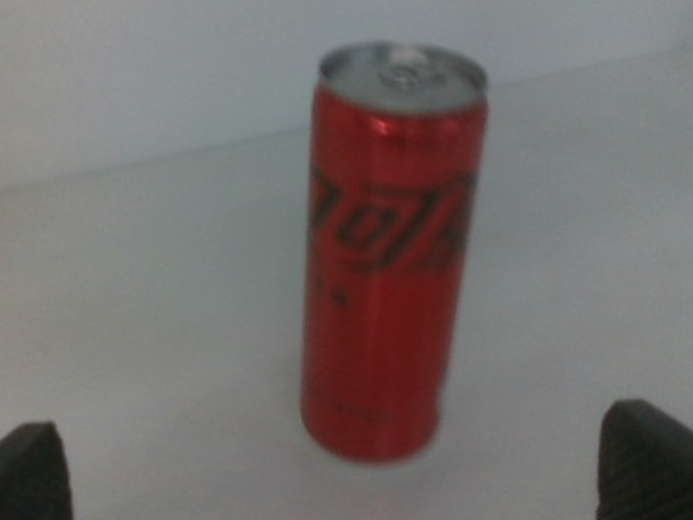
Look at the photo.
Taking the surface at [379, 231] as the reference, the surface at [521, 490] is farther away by 7 cm.
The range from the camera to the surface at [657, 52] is 77 cm.
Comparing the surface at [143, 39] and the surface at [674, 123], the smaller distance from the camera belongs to the surface at [143, 39].
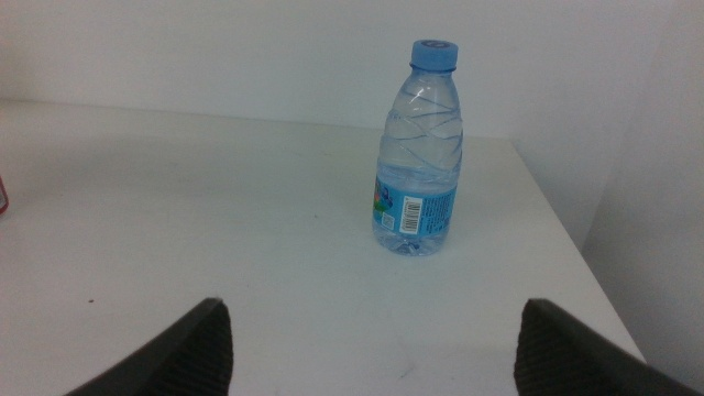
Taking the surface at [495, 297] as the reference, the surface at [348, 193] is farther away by 12 cm.
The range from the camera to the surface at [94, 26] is 59 cm.
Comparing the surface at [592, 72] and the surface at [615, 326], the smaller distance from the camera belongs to the surface at [615, 326].
